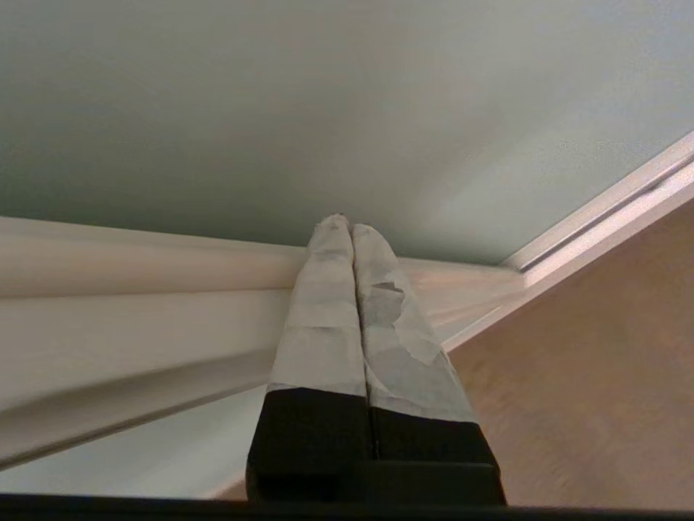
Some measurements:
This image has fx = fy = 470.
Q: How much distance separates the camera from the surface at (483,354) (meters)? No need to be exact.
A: 0.69 metres.
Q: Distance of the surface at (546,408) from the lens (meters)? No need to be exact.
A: 0.65 metres.
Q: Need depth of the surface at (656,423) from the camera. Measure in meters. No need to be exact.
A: 0.61 metres.
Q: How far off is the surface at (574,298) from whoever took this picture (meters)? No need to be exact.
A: 0.65 metres.
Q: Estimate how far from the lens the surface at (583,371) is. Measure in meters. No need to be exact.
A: 0.64 metres.
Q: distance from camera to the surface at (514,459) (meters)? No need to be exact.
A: 0.66 metres.
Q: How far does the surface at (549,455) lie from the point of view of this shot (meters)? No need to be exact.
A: 0.65 metres.
